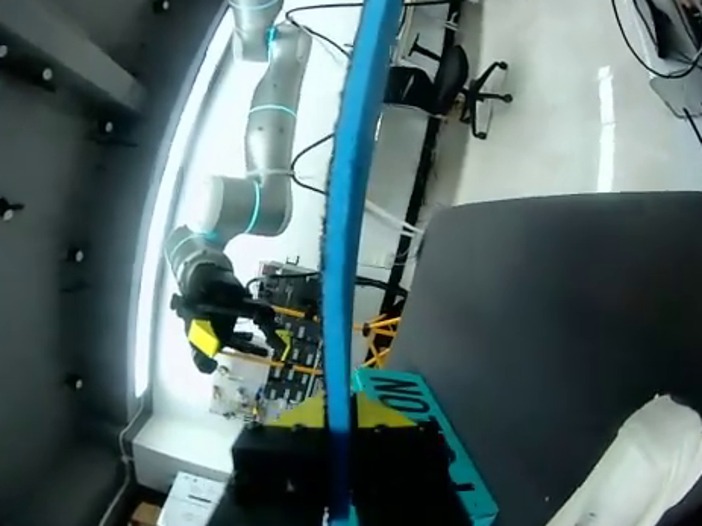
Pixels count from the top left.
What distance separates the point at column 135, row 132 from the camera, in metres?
Somewhere near 2.419 m.
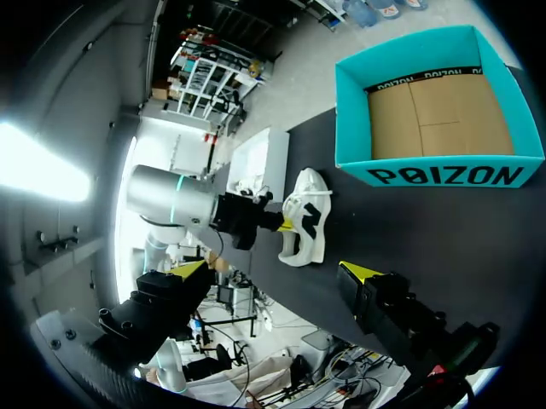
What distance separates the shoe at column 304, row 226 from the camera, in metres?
Somewhere near 0.469 m.
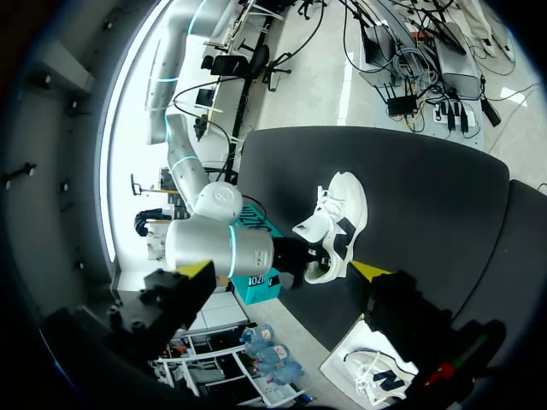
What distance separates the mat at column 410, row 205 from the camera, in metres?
Somewhere near 0.312 m.
